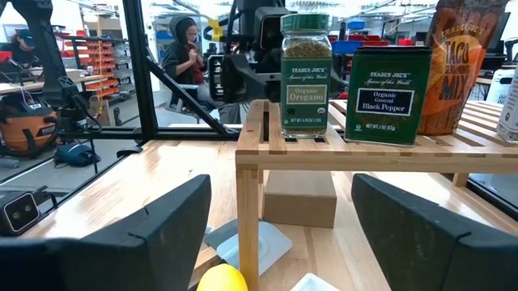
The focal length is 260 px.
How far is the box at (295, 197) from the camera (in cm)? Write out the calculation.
True span ≈ 10.0 cm
Endpoints: (265, 196), (336, 200)
Span in pixels = √((336 − 265)² + (200 − 196)²) = 71 px
Distance from the camera = focal length × true span ÷ span in pixels = 260 × 10.0 ÷ 71 = 36.6 cm
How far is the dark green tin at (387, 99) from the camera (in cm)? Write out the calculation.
True span ≈ 8.1 cm
Endpoints: (383, 142), (392, 47)
Span in pixels = √((392 − 383)² + (142 − 47)²) = 95 px
Distance from the camera = focal length × true span ÷ span in pixels = 260 × 8.1 ÷ 95 = 22.2 cm
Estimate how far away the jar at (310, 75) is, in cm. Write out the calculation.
True span ≈ 4.0 cm
Endpoints: (282, 75), (329, 75)
Span in pixels = 329 − 282 = 47 px
Distance from the camera = focal length × true span ÷ span in pixels = 260 × 4.0 ÷ 47 = 22.1 cm
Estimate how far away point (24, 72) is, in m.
2.196
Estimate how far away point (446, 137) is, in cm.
25.7
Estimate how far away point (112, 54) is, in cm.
362.0
